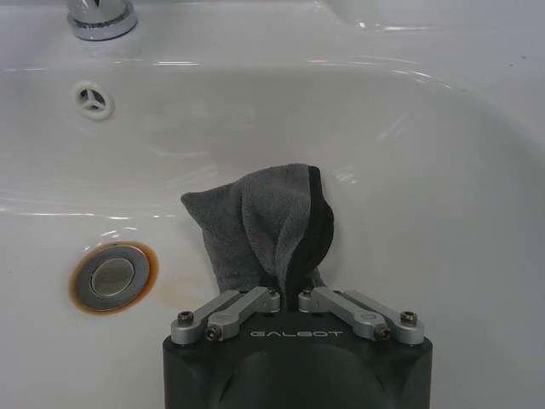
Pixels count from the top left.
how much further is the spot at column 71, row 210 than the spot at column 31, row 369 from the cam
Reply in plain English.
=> Roughly 5.3 cm.
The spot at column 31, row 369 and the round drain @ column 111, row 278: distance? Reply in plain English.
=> Around 7.5 cm, point to point.
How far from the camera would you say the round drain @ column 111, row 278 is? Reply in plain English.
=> Its depth is about 25.5 cm.
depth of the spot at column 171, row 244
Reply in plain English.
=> About 26.2 cm.
